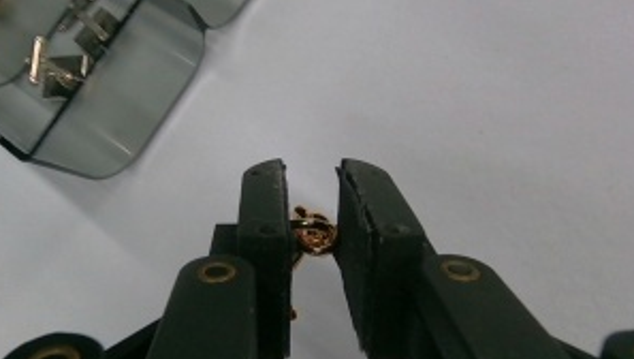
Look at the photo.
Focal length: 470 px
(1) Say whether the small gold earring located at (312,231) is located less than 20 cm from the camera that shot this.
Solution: yes
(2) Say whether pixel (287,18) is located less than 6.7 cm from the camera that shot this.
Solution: no
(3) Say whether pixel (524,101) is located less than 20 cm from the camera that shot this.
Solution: yes
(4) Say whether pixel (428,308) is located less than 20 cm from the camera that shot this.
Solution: yes
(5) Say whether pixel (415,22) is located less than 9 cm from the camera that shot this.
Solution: no
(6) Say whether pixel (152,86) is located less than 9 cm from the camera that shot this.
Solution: no
